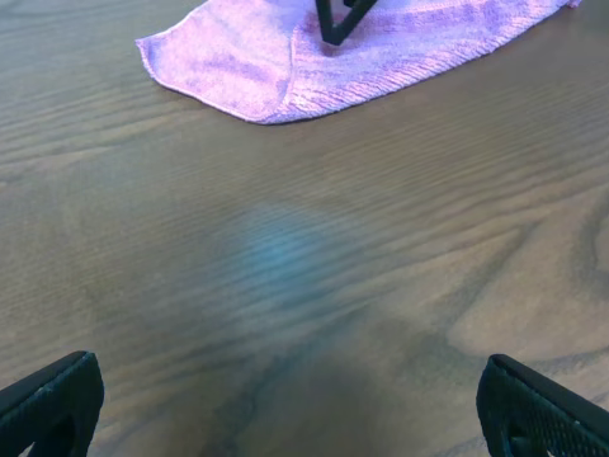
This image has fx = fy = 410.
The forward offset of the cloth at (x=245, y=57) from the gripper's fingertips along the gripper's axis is 29 centimetres.
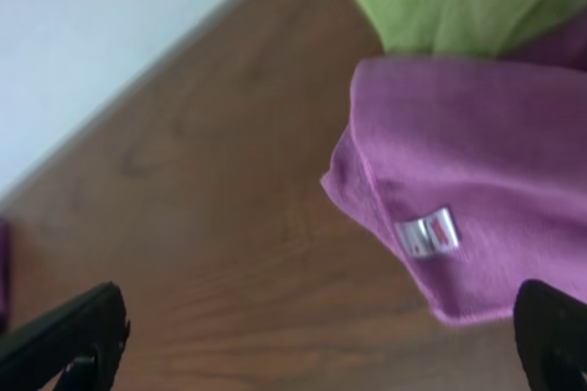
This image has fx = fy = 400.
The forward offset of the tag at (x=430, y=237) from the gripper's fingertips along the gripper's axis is 12 centimetres.
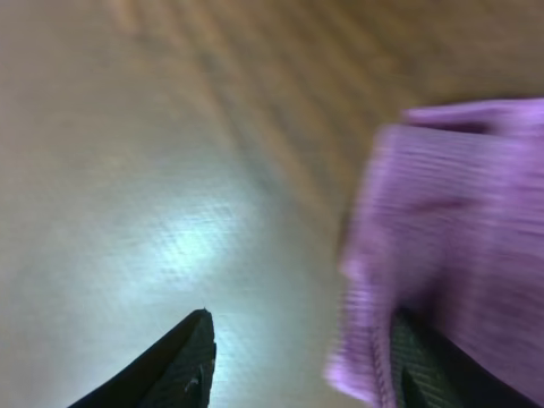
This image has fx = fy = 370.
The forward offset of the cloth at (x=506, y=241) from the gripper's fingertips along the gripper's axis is 3 centimetres.
